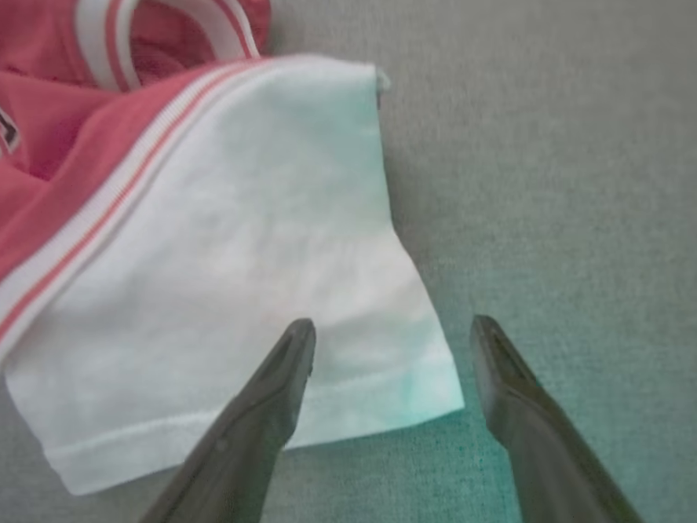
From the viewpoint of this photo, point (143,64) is 16 cm away.
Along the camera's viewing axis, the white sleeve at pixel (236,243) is 12 cm out.
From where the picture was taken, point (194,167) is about 12 cm away.
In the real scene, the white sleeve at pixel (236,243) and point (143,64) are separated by 9 cm, point to point.
